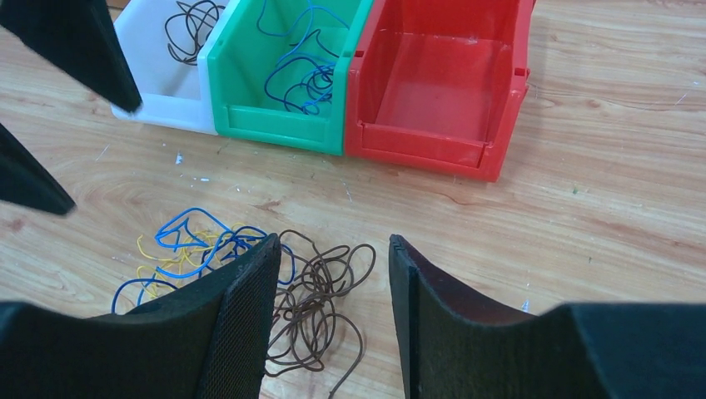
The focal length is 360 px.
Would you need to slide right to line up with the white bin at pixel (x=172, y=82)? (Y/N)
N.
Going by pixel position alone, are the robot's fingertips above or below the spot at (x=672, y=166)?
Below.
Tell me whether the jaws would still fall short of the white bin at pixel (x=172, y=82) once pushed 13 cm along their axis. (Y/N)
Y.
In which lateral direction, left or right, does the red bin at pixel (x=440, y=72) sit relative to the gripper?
Right.
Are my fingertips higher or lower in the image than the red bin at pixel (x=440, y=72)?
Lower.
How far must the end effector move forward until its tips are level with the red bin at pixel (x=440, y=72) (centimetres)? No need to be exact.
Approx. 23 cm.
